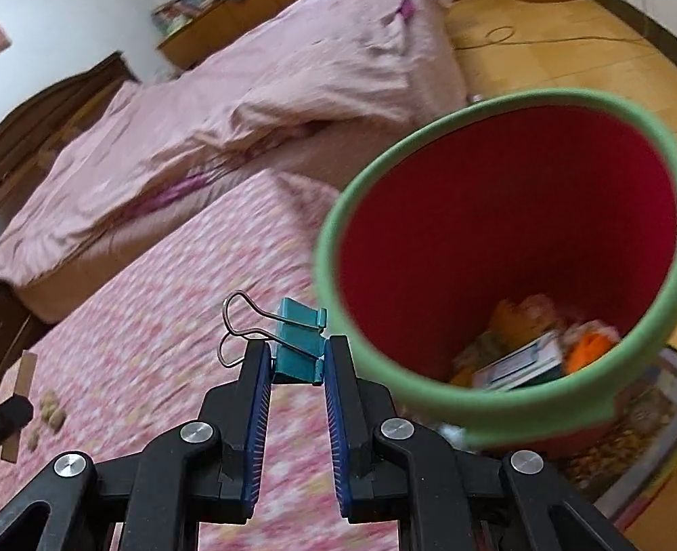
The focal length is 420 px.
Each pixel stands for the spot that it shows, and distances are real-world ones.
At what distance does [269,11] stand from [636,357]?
10.636 feet

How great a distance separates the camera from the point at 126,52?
268.8 cm

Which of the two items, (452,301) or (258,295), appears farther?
(452,301)

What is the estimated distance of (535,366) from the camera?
33.3 centimetres

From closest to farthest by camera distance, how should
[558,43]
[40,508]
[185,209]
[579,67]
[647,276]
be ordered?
[40,508] → [647,276] → [185,209] → [579,67] → [558,43]

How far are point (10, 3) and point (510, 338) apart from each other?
10.844ft

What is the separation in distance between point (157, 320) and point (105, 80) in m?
2.89

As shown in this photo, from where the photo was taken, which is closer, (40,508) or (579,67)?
(40,508)

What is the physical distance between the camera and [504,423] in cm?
17.4

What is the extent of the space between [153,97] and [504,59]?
1994mm

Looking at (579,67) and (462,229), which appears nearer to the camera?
(462,229)

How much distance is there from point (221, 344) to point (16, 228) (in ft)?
6.60

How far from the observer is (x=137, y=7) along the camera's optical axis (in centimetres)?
279.7

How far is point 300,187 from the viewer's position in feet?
1.71

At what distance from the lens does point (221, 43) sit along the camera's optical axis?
9.459 ft

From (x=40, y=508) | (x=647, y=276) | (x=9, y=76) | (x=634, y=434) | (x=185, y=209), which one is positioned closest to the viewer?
(x=40, y=508)

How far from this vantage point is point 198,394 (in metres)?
0.28

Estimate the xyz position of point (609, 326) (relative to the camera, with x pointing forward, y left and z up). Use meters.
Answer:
(0.346, -0.266, -0.054)

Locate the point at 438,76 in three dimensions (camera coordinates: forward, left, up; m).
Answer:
(0.846, -0.232, 0.437)

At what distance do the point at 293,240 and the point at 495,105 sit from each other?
0.667 ft

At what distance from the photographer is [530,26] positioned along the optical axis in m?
1.63

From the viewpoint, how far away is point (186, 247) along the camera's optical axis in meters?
0.46

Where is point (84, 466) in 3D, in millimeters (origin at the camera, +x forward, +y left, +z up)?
(61, 45, -36)
